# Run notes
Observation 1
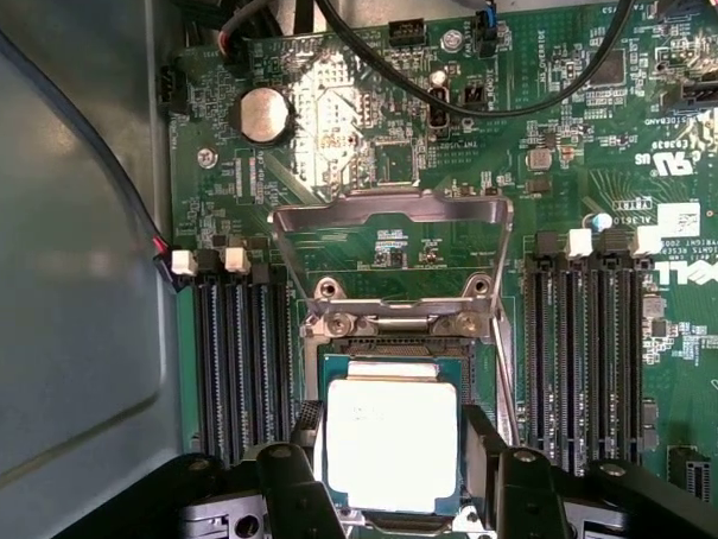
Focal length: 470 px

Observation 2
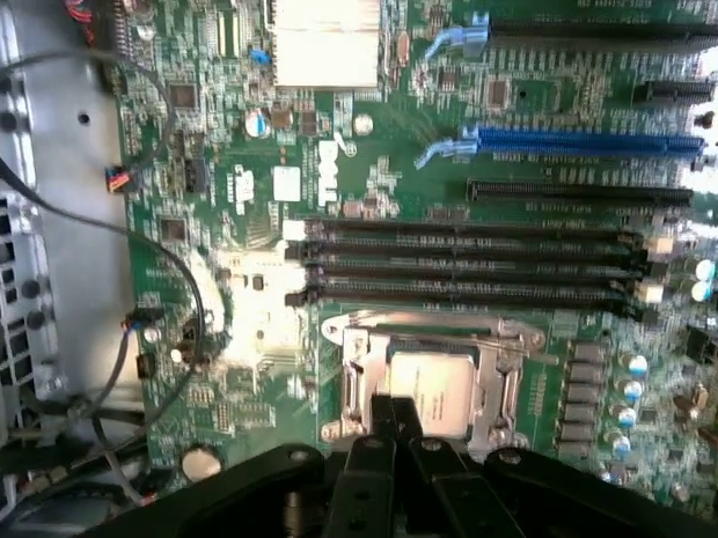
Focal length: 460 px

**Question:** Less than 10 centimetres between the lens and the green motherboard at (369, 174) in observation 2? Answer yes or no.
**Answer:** no

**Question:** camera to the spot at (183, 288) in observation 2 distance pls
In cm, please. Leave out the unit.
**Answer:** 21.5

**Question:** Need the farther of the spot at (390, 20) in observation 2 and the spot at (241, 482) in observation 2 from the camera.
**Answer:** spot at (390, 20) in observation 2

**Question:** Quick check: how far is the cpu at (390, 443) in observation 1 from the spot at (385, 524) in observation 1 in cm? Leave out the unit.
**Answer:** 3.5

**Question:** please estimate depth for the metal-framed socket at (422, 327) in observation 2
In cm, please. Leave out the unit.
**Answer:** 21.0

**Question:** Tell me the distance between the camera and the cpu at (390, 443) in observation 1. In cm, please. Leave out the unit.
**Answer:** 13.7

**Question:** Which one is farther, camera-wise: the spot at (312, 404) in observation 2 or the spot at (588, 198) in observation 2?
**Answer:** spot at (312, 404) in observation 2

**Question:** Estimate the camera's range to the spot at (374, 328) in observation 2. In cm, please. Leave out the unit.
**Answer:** 21.1

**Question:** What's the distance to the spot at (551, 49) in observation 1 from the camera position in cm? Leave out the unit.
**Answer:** 16.4

